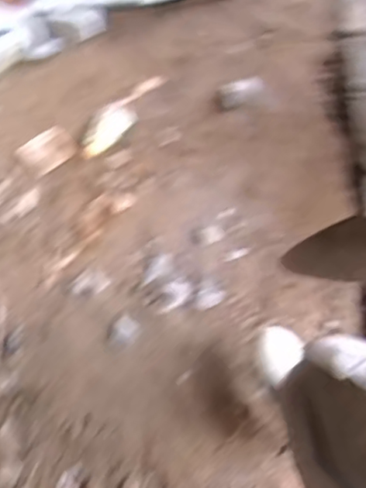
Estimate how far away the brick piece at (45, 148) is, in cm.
160.8
